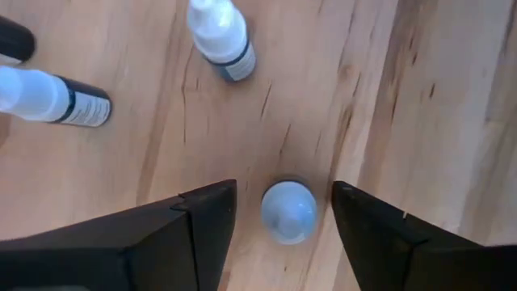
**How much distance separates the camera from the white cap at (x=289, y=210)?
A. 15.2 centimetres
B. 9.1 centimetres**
B.

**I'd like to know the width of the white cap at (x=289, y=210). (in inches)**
0.8 inches

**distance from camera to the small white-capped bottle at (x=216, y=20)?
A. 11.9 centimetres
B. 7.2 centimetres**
B.

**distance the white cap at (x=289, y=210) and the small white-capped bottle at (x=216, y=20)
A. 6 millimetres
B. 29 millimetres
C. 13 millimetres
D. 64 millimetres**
D.

